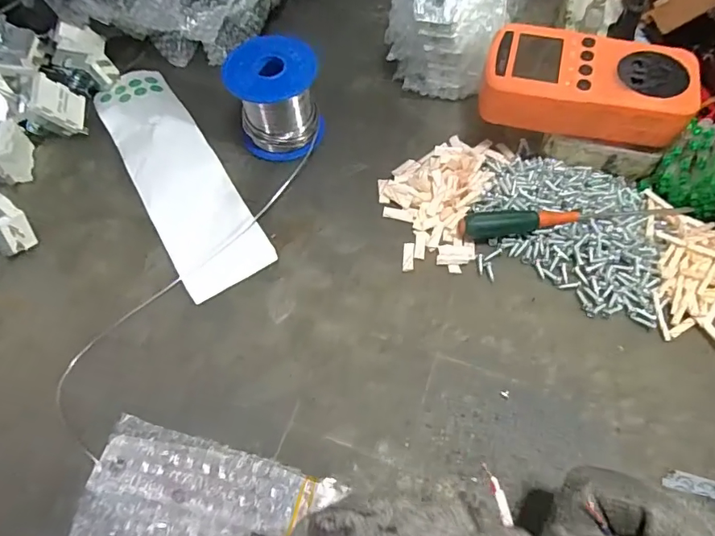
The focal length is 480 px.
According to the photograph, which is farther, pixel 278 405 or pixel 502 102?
pixel 502 102

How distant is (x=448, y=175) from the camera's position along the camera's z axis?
1.067ft

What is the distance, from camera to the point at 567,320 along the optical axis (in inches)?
11.59

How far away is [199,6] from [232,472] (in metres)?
0.327

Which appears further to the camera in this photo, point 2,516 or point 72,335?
point 72,335

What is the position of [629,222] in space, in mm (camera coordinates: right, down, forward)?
(178, -30, 313)

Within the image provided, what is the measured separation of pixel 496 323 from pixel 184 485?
0.643ft

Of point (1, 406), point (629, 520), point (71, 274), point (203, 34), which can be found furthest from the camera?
point (203, 34)

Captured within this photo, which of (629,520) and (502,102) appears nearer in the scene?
(629,520)

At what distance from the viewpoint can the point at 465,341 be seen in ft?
0.953

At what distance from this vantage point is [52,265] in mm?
326

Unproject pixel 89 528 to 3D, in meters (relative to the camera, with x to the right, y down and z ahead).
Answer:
(-0.132, 0.128, 0.235)

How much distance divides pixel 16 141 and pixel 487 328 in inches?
14.02

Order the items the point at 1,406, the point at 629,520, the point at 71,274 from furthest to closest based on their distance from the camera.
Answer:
1. the point at 71,274
2. the point at 1,406
3. the point at 629,520

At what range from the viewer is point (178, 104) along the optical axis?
0.381 metres

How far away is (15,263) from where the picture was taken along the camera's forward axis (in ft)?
1.066

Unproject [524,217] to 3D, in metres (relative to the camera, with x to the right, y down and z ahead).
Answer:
(0.108, -0.033, 0.309)

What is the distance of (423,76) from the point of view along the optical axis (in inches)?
14.81

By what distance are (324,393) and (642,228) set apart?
230 mm

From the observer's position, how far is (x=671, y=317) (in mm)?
289

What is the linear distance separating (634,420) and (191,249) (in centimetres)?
28.8

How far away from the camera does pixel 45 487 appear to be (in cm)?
25.4

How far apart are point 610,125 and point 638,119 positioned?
1.5 centimetres
